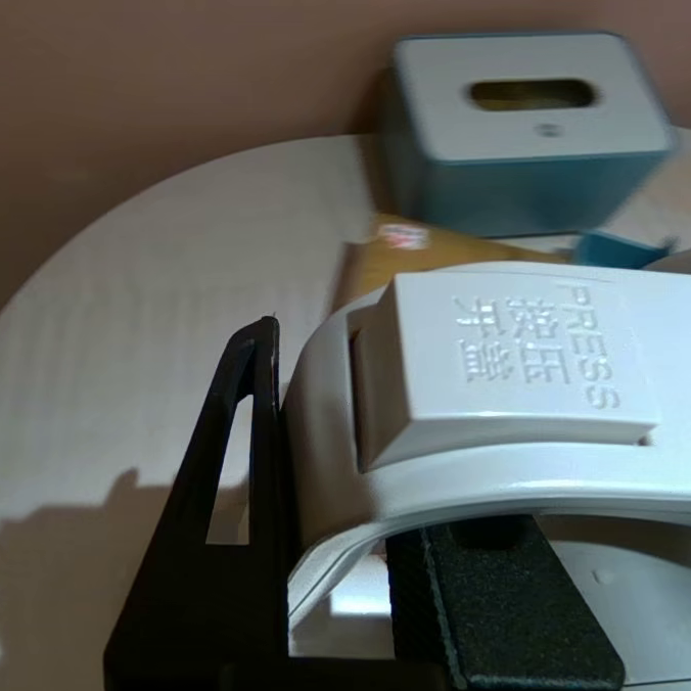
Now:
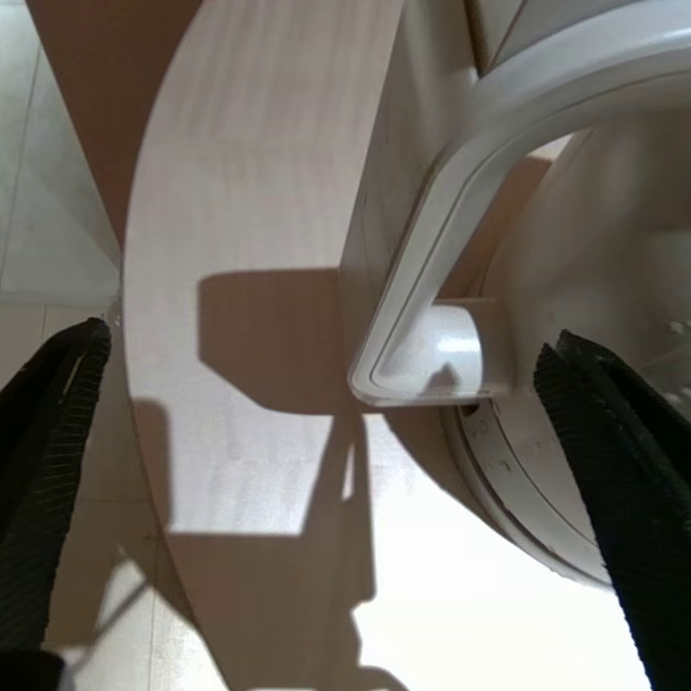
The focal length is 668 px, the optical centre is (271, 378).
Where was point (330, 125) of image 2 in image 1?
[40, 480]
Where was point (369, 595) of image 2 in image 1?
out of view
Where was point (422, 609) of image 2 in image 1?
out of view
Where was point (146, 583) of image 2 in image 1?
out of view
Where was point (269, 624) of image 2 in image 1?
out of view
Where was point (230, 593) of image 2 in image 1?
out of view
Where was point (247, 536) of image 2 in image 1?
out of view
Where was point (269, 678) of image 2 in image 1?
out of view
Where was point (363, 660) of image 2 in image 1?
out of view
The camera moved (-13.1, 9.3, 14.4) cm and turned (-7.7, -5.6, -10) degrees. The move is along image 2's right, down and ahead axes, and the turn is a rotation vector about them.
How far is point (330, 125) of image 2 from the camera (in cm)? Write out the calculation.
Same point in image 1: (40, 480)
Lens distortion: small
With the camera's turn undone = (40, 480) rotated by (7.7, 5.6, 10) degrees = (106, 354)
Shift in y = 354 - 125 = 229 px
Pixels from centre = 354 - 378 = -24 px
Depth = (focal length * move down - pixels from centre * move ahead) / shift = (668 * 9.3 - (-24) * 14.4) / 229 = (6212.4 - (-345.6)) / 229 = 6558 / 229 = 28.6 cm
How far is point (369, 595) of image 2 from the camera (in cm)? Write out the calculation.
Same point in image 1: out of view, so can't triangulate
Depth: about 21.8 cm
